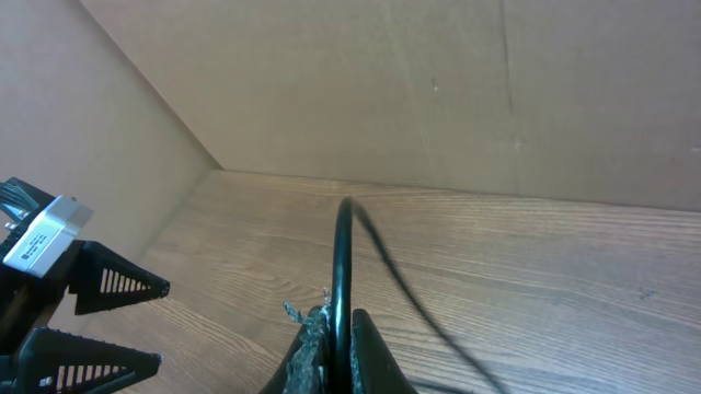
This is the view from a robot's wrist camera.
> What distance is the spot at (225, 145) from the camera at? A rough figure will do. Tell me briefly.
944 millimeters or so.
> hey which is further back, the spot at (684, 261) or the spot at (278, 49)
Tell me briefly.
Looks like the spot at (278, 49).
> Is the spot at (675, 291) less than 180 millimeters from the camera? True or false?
false
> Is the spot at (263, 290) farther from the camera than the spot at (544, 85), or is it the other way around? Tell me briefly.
Probably the spot at (263, 290).
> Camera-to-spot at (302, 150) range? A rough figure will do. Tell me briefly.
I'd say 792 millimeters.
